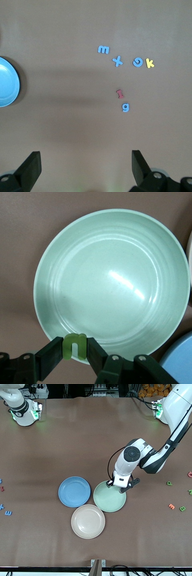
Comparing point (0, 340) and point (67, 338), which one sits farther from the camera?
point (0, 340)

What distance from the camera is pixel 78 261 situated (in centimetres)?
20.0

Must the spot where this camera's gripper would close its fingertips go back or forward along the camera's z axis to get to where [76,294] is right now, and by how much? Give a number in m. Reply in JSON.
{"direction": "forward", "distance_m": 0.046}

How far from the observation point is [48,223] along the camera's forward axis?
190 millimetres

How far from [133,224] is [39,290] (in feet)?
0.449

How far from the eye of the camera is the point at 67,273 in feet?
0.657

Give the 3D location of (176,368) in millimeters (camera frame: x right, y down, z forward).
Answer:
(135, 136, 267)

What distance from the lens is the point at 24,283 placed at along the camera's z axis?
198mm

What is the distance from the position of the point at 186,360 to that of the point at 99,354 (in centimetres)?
22.2

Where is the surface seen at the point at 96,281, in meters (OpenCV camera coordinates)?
(0.001, -0.009, 0.210)

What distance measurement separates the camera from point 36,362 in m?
0.105

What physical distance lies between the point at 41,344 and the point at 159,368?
0.170 m

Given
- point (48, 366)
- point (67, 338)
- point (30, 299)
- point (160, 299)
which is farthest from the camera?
point (160, 299)

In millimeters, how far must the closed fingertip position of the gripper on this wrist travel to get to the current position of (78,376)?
106

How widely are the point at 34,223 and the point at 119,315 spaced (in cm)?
16.8

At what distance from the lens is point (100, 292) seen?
8.44 inches

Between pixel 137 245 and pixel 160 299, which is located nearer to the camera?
pixel 137 245

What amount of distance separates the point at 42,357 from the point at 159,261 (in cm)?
18.2

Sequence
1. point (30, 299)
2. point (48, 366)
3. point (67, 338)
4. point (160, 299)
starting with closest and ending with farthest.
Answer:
point (48, 366) < point (67, 338) < point (30, 299) < point (160, 299)

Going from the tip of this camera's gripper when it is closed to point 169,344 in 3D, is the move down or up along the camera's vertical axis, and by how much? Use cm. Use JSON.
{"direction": "down", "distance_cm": 2.9}

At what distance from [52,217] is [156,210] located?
13.7cm

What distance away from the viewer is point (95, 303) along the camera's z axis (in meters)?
0.215

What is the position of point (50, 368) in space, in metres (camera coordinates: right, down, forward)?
(-0.031, 0.054, 0.101)

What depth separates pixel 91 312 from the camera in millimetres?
217

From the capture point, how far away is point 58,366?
0.748ft

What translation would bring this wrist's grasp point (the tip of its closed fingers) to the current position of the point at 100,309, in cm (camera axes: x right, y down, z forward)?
(2.8, -3.3, 5.6)
